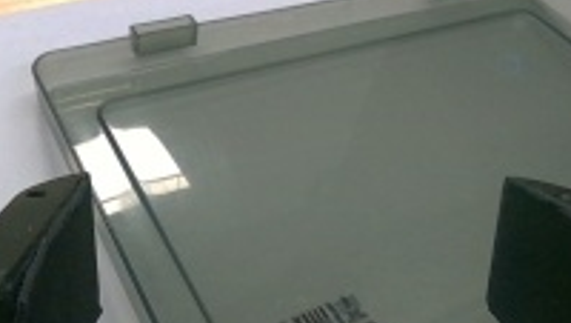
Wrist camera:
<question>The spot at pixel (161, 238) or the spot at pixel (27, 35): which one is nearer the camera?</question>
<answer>That would be the spot at pixel (161, 238).</answer>
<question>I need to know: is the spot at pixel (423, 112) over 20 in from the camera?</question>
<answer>no</answer>
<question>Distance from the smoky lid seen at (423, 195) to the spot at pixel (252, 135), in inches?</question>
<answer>Close to 2 in.</answer>
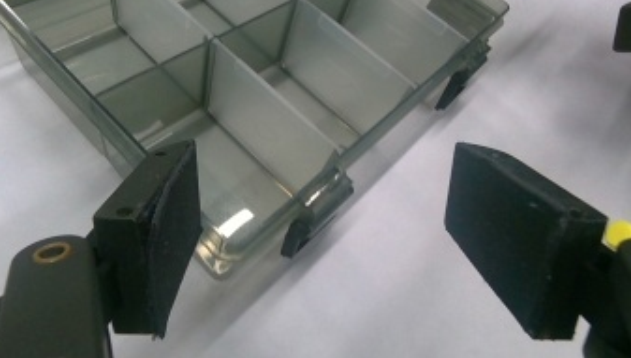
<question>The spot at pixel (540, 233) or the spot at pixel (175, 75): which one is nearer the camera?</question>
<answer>That would be the spot at pixel (540, 233).</answer>
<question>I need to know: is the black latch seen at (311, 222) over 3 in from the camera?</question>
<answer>yes</answer>
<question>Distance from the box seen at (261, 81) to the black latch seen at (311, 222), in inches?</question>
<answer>Close to 2 in.</answer>
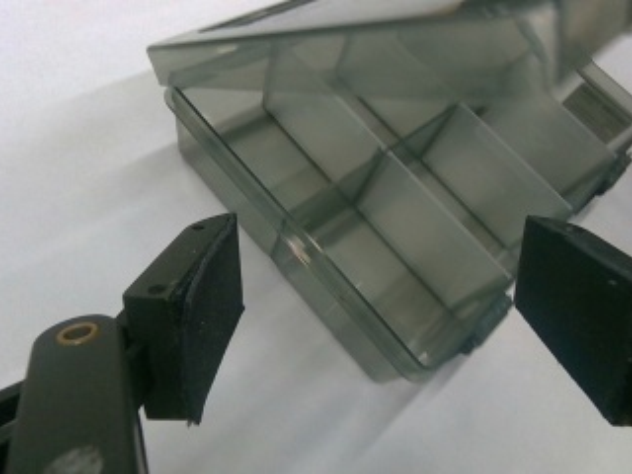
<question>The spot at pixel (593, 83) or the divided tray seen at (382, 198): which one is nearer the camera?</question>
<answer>That would be the divided tray seen at (382, 198).</answer>
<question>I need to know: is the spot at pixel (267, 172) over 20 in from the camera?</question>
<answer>no</answer>
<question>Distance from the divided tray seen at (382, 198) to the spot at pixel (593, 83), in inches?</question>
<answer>Close to 6 in.</answer>
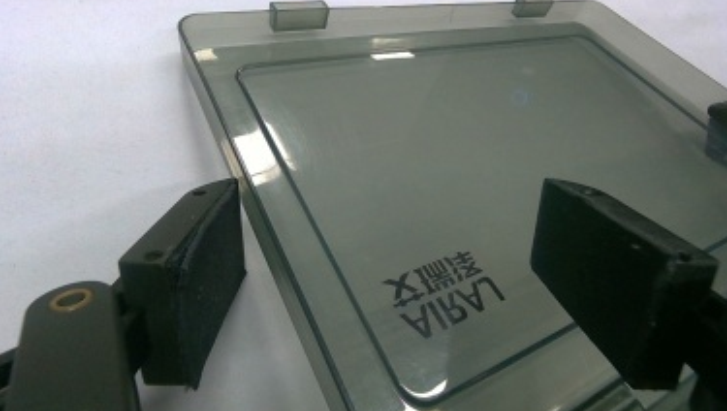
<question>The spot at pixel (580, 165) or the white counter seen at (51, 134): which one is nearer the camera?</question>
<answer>That would be the white counter seen at (51, 134).</answer>
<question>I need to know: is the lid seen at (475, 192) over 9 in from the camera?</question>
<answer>no</answer>
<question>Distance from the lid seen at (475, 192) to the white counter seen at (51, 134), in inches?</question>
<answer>Close to 5 in.</answer>
